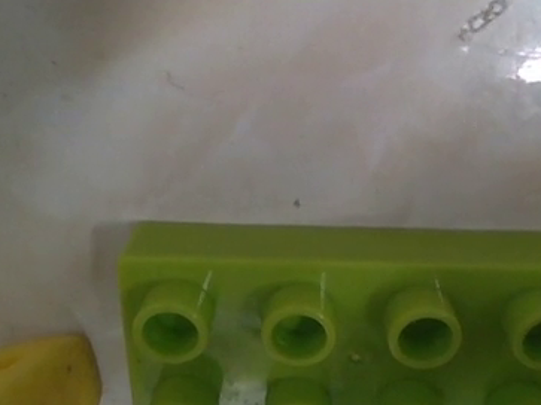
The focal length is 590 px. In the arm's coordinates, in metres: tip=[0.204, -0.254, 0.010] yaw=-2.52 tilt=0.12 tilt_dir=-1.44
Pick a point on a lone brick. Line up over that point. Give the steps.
Lone brick: pixel (352, 331)
Where the gripper would land: (339, 364)
Gap right in the picture ~ 0.000 m
Gap up in the picture ~ 0.014 m
Picture right, in the arm's axes = (cos(yaw), sin(yaw)) = (cos(-2.52), sin(-2.52)) = (-0.813, -0.582)
Picture up, in the arm's axes = (-sin(yaw), cos(yaw)) = (0.582, -0.813)
Move = gap right * picture right + gap up * picture up = 0.000 * (-0.813, -0.582) + 0.014 * (0.582, -0.813) = (0.008, -0.011) m
Goal = tip + move = (0.204, -0.254) + (0.008, -0.011) = (0.212, -0.265) m
Length of the move = sqrt(0.008**2 + (-0.011)**2) = 0.014 m
Lined up before the move (within 0.02 m)? 0.014 < 0.02, so yes
